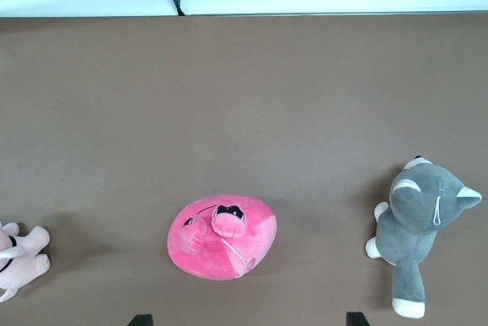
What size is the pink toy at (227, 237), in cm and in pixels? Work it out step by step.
Physical size ≈ 17.9 cm
Opposite edges: (168, 237), (274, 237)
Size in pixels = 274 - 168 = 106 px
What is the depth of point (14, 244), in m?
0.573
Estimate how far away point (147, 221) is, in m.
0.647
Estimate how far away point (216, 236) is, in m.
0.499
